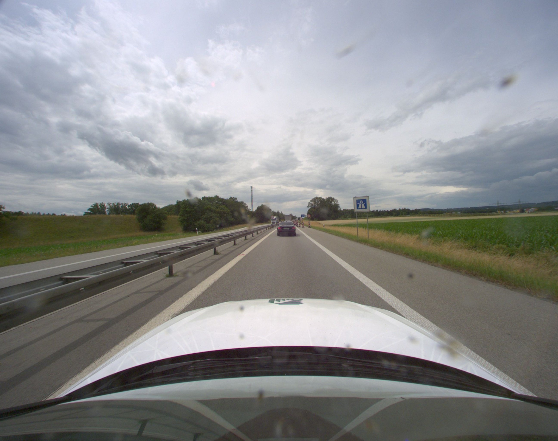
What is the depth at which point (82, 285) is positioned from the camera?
3090 millimetres

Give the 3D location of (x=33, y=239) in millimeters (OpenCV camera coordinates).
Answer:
(-76438, 6301, 64084)

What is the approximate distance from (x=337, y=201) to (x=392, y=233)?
572 inches

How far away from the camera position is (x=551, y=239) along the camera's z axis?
1466 cm

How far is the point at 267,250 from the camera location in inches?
419

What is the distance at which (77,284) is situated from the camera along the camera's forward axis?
3.00 meters

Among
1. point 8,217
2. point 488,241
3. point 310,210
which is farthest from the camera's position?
point 8,217

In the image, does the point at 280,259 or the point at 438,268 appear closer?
the point at 438,268

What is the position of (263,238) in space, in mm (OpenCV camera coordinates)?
(-1616, 1605, 17701)

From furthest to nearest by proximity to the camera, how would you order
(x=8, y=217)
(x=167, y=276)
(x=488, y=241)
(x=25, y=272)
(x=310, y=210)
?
(x=8, y=217) → (x=310, y=210) → (x=488, y=241) → (x=25, y=272) → (x=167, y=276)

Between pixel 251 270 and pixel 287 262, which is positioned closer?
pixel 251 270

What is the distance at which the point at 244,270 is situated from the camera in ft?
21.4

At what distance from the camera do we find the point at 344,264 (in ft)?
22.5

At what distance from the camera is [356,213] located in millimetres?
17634

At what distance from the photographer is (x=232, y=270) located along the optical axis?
6.42 meters

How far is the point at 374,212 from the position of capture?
17228 millimetres

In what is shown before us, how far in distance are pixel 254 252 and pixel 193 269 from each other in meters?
3.51

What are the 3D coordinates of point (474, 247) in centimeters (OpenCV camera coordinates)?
(1397, 201, 1525)

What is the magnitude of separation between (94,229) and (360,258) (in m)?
101

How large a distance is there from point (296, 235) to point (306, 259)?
39.5ft

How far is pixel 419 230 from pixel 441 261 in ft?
79.3

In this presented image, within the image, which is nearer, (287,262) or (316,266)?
(316,266)

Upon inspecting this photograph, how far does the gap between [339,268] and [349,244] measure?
6148mm
